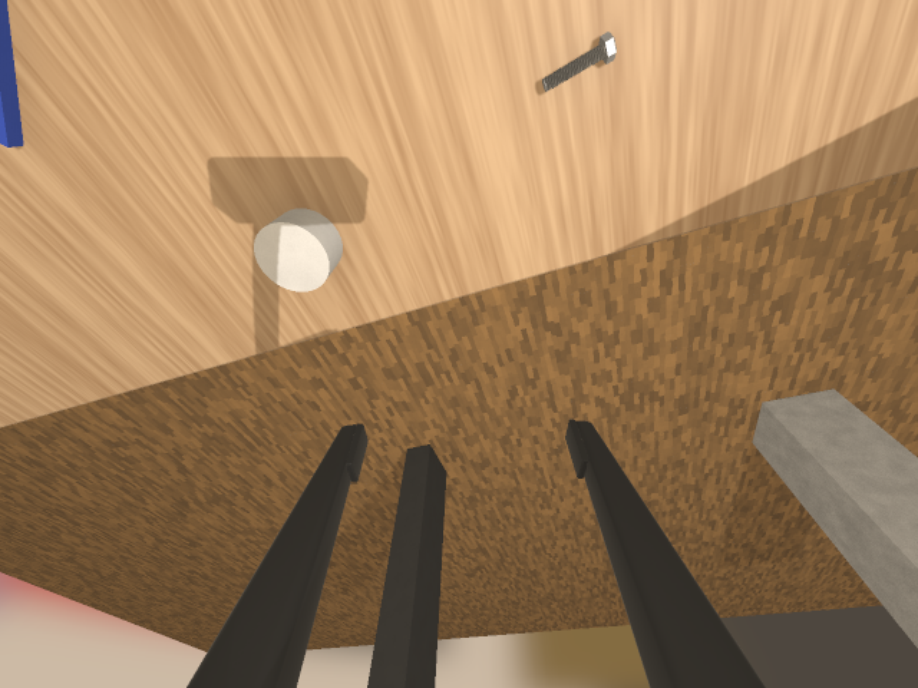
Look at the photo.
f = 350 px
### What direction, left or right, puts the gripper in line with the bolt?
Right

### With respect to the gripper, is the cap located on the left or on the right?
Left

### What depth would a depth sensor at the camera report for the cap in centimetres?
Roughly 18.7 centimetres

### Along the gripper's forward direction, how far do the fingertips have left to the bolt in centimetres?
Roughly 10.6 centimetres

